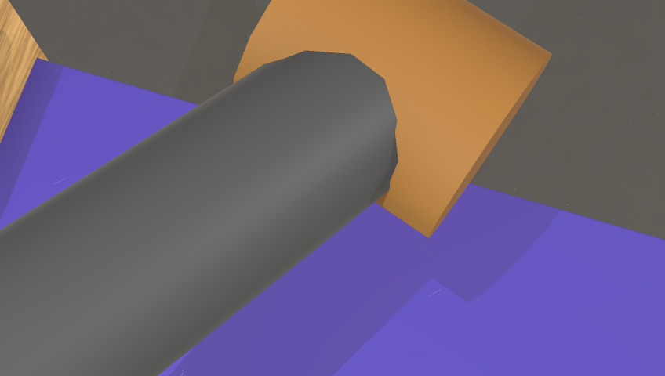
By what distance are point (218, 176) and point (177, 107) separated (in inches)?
24.18

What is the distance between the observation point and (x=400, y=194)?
0.418 meters

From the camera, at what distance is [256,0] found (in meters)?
1.661

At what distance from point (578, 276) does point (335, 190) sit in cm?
58.6

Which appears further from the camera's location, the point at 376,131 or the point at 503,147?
the point at 503,147

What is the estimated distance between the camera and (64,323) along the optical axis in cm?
31.4

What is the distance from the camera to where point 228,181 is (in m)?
0.355

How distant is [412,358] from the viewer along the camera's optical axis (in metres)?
0.887

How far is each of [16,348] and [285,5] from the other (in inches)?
7.37

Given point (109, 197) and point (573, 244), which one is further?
point (573, 244)

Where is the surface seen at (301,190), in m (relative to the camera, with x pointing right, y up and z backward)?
(-0.012, -0.001, -0.370)

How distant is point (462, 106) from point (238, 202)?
0.107 meters

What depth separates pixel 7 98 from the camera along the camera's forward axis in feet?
3.036

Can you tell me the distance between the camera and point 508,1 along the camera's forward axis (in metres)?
1.670

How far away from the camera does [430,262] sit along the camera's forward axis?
0.913 metres

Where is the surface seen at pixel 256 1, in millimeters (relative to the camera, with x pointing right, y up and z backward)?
(-136, 331, -1660)

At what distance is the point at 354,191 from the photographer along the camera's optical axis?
1.286ft

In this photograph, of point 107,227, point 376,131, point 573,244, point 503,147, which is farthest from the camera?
point 503,147

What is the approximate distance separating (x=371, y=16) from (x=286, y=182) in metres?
0.089

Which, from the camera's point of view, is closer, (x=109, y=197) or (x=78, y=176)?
(x=109, y=197)

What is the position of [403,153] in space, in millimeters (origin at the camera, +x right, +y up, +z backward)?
(31, 15, -405)

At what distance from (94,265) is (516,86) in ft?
0.623

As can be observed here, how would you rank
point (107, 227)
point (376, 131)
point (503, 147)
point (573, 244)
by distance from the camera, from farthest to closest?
point (503, 147) → point (573, 244) → point (376, 131) → point (107, 227)
